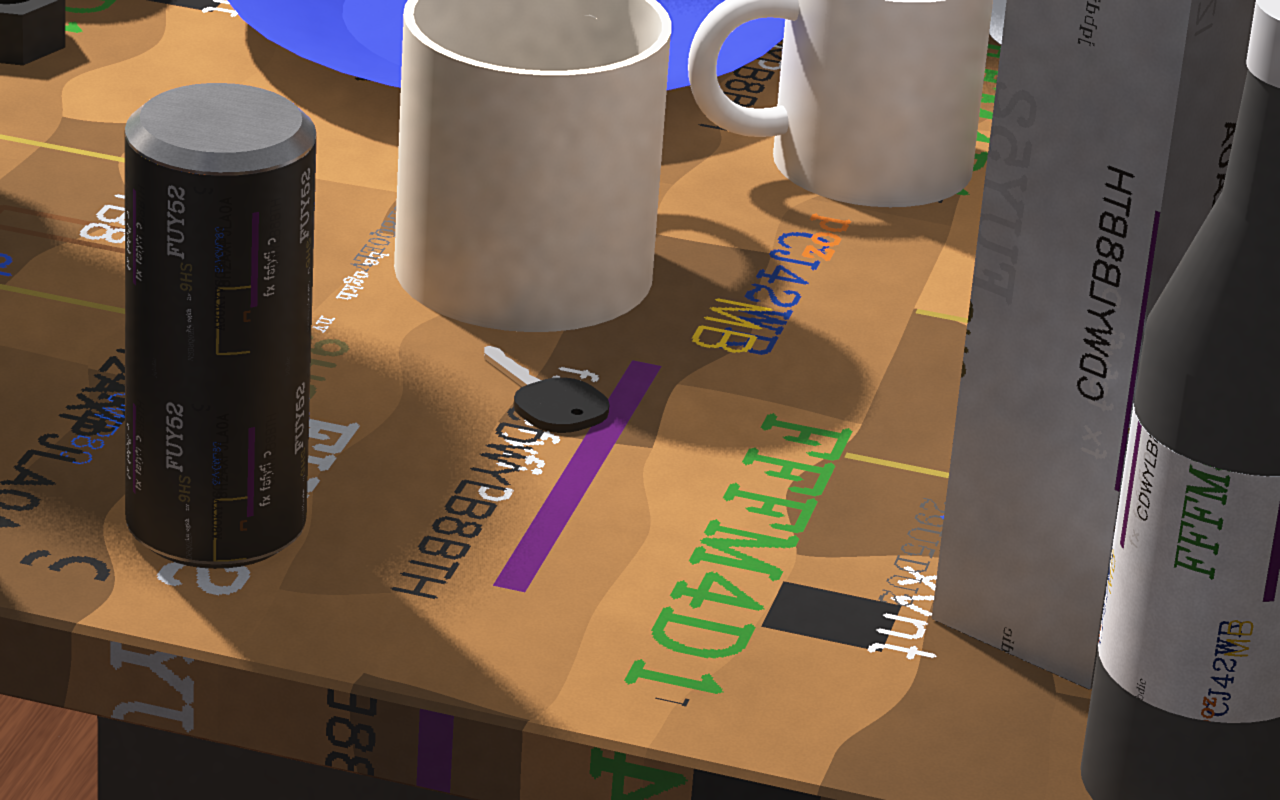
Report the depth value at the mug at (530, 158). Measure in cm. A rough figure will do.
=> It's about 122 centimetres away.
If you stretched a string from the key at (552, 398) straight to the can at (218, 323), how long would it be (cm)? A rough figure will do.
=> Estimated: 17 centimetres.
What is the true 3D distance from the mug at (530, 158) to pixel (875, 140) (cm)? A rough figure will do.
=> Roughly 16 centimetres.
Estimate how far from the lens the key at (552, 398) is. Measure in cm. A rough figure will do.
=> I'd estimate 121 centimetres.
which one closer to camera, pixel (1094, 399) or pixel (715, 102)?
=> Pixel (1094, 399), it seems.
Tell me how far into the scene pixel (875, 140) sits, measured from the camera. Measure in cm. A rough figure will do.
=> It's about 134 centimetres away.
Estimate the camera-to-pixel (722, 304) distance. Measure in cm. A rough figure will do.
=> Looks like 128 centimetres.
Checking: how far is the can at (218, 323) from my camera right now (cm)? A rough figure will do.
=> It's roughly 107 centimetres from the lens.
